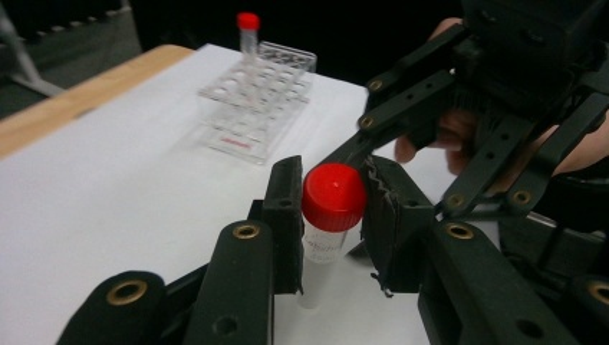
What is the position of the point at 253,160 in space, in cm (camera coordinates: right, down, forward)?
(-5.9, -1.5, 36.0)

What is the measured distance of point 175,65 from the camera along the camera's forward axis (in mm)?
509

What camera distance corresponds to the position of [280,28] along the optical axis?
1.001 m

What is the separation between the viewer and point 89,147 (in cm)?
34.9

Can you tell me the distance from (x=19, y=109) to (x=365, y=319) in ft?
5.690

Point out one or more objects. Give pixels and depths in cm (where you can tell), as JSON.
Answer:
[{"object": "clear tube", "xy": [322, 252]}, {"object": "red cap", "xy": [333, 196], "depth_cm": 8.9}]

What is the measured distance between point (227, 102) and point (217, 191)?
9.2 centimetres

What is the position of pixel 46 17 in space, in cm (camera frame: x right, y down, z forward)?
(-151.8, -91.4, 182.6)

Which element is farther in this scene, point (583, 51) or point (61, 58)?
point (61, 58)

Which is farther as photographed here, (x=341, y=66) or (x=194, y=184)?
(x=341, y=66)

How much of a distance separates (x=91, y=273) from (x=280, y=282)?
9.41 inches

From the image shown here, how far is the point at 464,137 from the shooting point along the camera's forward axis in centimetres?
18.5

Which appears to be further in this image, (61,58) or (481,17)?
(61,58)

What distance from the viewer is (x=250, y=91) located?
34.0cm

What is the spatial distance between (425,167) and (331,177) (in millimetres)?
322

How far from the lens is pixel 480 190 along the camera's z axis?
0.412ft

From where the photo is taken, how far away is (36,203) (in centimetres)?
28.9

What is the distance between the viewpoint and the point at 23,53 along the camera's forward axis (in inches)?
53.63
